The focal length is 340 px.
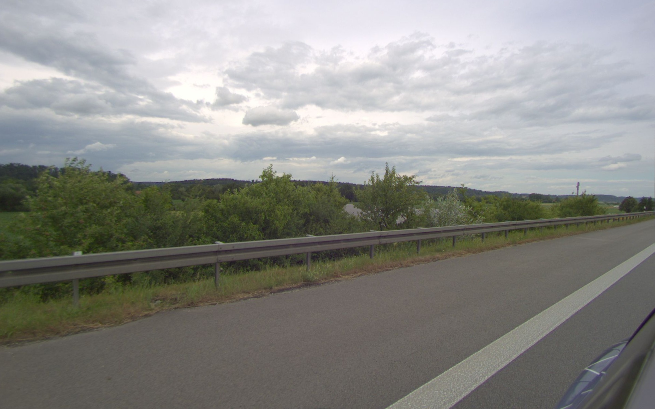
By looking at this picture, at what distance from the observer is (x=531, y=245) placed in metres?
11.1

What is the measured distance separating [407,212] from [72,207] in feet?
39.6

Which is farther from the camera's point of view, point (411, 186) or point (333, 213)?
point (411, 186)

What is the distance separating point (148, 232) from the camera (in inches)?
317

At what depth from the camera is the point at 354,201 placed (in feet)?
51.3

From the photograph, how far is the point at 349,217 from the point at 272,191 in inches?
140

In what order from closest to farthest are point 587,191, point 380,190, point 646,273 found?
point 646,273, point 380,190, point 587,191

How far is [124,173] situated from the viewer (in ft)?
29.5

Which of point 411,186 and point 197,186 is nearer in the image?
point 197,186

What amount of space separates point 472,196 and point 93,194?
69.9ft

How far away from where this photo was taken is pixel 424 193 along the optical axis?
628 inches

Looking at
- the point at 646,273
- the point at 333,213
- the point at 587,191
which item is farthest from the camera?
the point at 587,191

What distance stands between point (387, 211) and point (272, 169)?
19.9 feet

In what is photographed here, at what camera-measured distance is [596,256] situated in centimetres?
923

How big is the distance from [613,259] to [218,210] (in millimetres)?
11065

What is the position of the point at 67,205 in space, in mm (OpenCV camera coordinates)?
(-5105, 94, 6766)

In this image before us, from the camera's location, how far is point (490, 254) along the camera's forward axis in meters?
9.26

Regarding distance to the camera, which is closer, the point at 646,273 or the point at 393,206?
the point at 646,273

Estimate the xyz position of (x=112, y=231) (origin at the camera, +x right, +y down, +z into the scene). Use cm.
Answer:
(-463, 65, 743)

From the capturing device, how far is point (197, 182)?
32.1 feet

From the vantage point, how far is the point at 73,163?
7246 millimetres

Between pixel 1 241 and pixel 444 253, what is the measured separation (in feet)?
33.2

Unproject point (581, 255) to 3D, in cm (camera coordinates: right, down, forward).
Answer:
(706, 145, 927)
